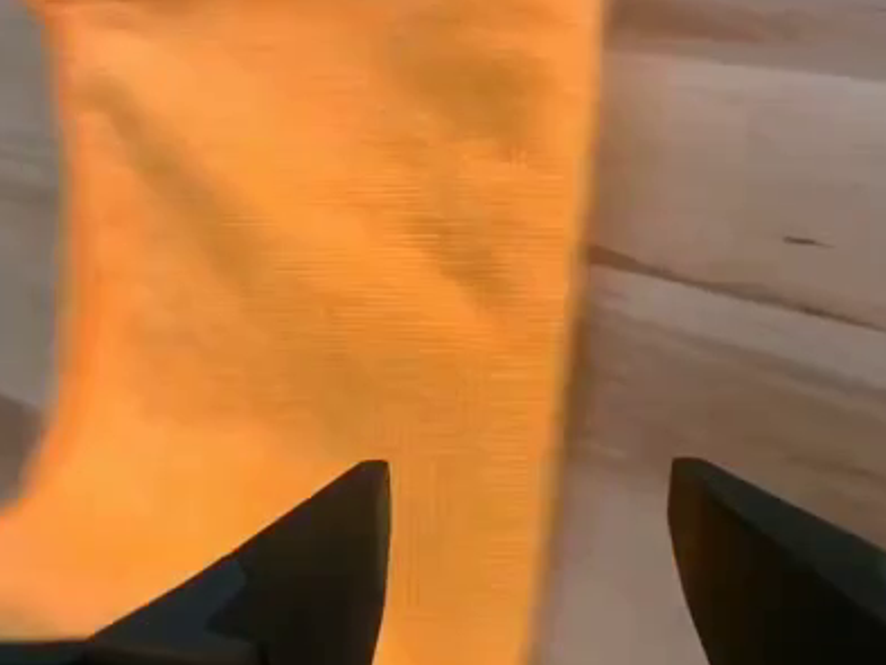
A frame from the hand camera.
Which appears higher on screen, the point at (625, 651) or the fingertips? the fingertips
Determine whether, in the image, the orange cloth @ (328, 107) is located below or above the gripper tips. above
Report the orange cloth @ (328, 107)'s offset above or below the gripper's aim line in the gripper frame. up 0.052 m
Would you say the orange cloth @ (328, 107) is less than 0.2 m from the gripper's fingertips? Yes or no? yes
